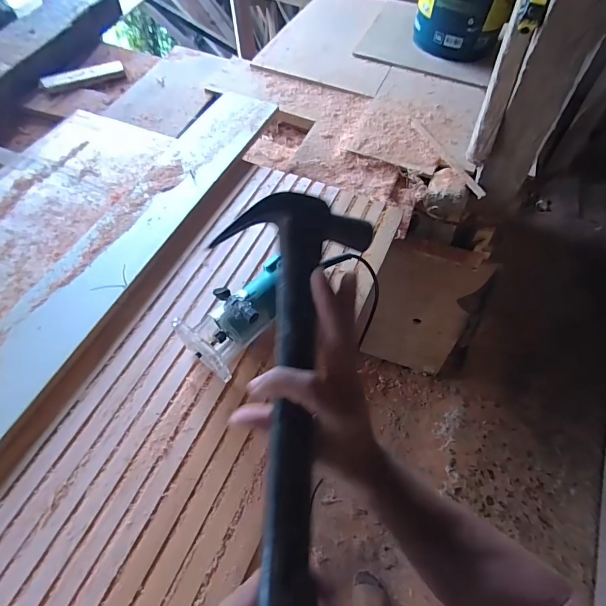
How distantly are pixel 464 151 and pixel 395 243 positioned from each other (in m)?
0.268

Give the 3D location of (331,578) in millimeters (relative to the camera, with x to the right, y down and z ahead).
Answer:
(92, 885, 1120)

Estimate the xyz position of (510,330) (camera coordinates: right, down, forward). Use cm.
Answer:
(94.8, 13.3, 163.8)

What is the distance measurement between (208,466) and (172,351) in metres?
0.185

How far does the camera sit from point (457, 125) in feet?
3.226

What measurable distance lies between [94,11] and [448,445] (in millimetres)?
1842

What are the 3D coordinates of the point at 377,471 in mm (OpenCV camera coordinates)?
(63, 143, 299)

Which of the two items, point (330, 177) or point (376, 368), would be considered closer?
point (330, 177)

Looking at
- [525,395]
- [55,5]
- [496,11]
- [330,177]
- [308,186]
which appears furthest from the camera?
[525,395]

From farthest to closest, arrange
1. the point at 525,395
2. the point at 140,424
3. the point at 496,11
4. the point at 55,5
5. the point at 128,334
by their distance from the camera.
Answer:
the point at 525,395 → the point at 55,5 → the point at 496,11 → the point at 128,334 → the point at 140,424

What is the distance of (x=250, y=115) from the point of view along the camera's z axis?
0.861 meters

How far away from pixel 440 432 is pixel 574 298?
804 mm

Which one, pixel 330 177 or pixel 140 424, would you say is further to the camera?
pixel 330 177

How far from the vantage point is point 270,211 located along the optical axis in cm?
27.4

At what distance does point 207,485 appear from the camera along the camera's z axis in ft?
1.559

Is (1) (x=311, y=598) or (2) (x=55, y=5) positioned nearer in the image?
(1) (x=311, y=598)

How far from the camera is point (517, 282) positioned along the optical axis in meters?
1.622

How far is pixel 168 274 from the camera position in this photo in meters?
0.659

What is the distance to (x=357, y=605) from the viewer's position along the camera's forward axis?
40.31 inches

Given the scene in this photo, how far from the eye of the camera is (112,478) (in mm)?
481

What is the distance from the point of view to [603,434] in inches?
48.52

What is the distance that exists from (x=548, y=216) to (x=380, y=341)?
106.9cm

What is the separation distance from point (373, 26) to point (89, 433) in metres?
1.362
